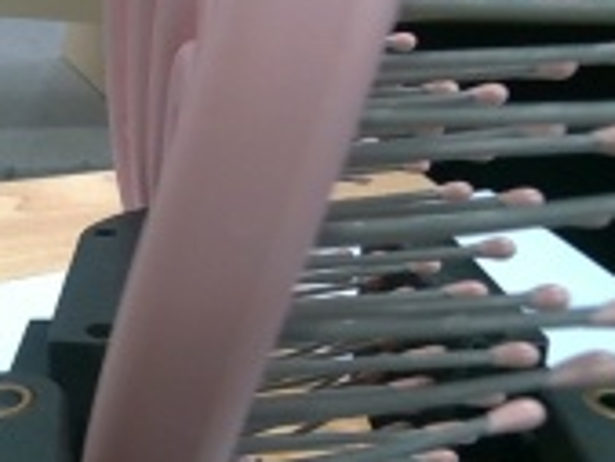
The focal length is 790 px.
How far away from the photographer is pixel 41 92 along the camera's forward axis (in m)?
1.965

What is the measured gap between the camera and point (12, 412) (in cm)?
7.0

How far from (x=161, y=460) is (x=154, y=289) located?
0.014 metres

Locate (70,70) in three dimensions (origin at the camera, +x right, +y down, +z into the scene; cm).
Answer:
(-65.2, -44.2, 212.1)

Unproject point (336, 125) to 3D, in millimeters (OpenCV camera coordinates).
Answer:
(2, -7, 51)

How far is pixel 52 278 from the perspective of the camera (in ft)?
1.104

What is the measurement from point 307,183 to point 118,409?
22 millimetres

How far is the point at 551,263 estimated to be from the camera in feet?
1.761

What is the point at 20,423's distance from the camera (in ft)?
0.225

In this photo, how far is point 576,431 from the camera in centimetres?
7.4

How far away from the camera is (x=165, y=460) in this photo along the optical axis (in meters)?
0.058

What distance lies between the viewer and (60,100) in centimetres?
196.5

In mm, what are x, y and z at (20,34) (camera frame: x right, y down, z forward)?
(-832, -571, 2211)

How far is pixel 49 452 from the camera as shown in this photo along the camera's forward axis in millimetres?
65
